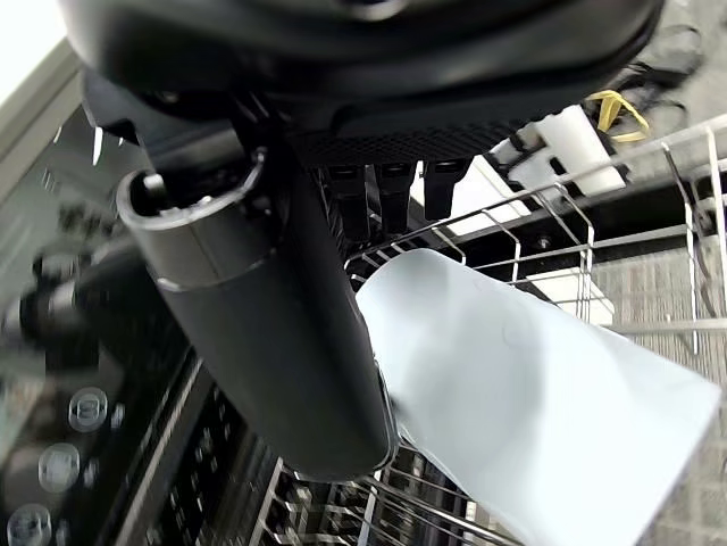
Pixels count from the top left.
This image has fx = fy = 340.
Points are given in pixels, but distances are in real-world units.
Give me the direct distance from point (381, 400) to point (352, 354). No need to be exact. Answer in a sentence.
The straight-line distance between point (381, 400) and point (352, 354) is 0.03 meters.
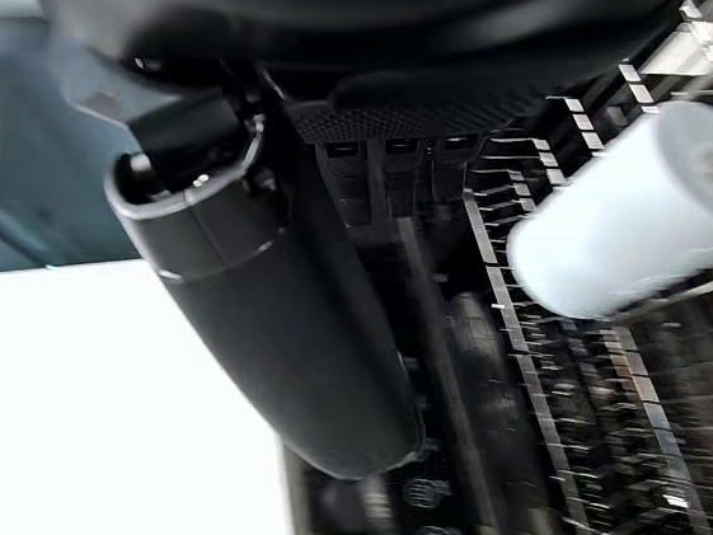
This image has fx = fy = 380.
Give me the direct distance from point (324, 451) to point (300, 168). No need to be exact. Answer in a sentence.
The straight-line distance between point (324, 451) and point (300, 168) is 0.06 meters.
